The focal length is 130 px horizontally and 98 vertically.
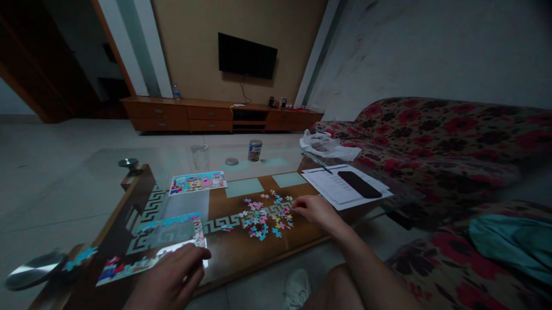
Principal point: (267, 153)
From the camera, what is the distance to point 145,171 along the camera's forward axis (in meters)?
0.584

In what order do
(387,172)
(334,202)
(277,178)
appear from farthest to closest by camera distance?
(387,172) > (277,178) > (334,202)

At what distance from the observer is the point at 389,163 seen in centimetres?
85.4

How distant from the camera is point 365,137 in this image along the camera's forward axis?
130.2 centimetres

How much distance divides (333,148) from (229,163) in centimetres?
55.6

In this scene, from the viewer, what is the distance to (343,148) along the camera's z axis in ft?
2.416

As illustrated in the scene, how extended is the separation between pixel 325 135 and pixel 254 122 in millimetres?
1284

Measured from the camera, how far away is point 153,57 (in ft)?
4.100

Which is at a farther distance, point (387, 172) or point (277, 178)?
point (387, 172)

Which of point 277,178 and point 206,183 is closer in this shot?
point 206,183

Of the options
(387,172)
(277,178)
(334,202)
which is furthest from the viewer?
(387,172)

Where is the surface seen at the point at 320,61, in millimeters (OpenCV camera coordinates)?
(733, -1675, 1847)

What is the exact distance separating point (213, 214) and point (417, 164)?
1125mm

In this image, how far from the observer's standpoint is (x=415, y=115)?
1.107 metres

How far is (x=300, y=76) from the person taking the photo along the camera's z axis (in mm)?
2010

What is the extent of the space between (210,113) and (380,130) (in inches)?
69.88

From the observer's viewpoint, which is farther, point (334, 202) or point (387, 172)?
point (387, 172)

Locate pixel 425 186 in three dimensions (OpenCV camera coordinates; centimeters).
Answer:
(87.0, 24.6, 73.7)

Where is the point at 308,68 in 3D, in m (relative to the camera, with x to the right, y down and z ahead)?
(0.596, -1.599, 1.923)

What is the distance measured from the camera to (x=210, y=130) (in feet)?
5.514

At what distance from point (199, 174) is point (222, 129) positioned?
137.3 centimetres

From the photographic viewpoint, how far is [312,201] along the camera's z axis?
0.962 ft

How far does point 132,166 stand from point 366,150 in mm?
1334
